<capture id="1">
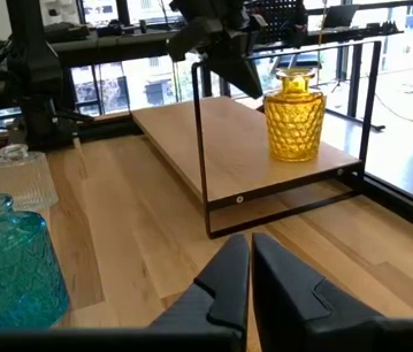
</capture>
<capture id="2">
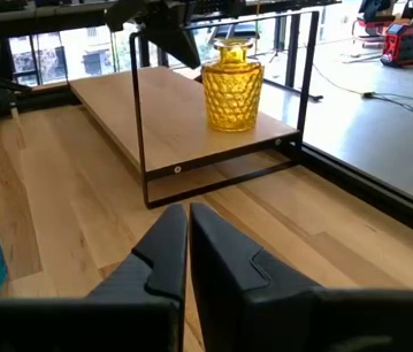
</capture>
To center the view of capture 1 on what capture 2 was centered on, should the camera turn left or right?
right

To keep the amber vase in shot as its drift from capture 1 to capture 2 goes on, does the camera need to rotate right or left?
left

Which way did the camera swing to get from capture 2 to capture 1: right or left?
left

